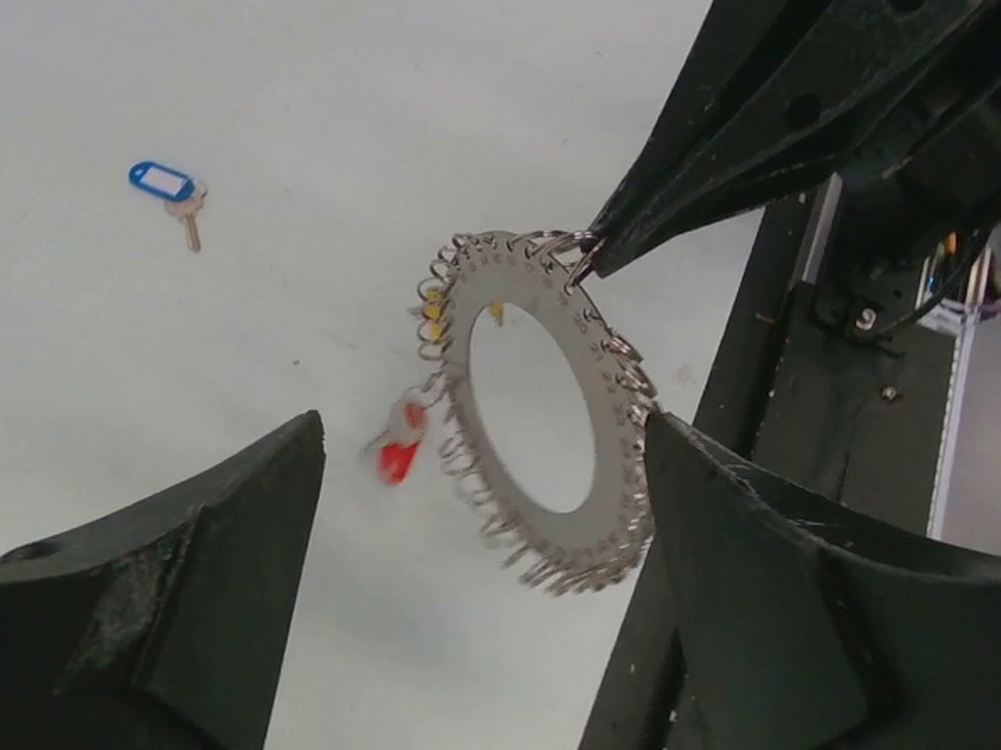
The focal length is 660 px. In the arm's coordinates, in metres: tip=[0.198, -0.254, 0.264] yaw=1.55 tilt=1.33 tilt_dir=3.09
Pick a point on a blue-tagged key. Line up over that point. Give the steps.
Blue-tagged key: pixel (152, 177)
Going straight down, the gripper lands at: (445, 571)
Offset right in the image ≈ -0.214 m
Offset up in the image ≈ 0.264 m
Image right, in the arm's axes = (cos(yaw), sin(yaw)) = (cos(1.55), sin(1.55)) = (0.021, 1.000)
Image up, in the arm's axes = (-sin(yaw), cos(yaw)) = (-1.000, 0.021)
Move = offset right × image right + offset up × image up = -0.214 × (0.021, 1.000) + 0.264 × (-1.000, 0.021) = (-0.268, -0.208) m
New position = tip + move = (0.198, -0.254) + (-0.268, -0.208) = (-0.070, -0.462) m
Length of the move = √((-0.268)² + (-0.208)²) = 0.339 m
Already lined up (within 0.02 m)? 0.339 ≥ 0.02, so no
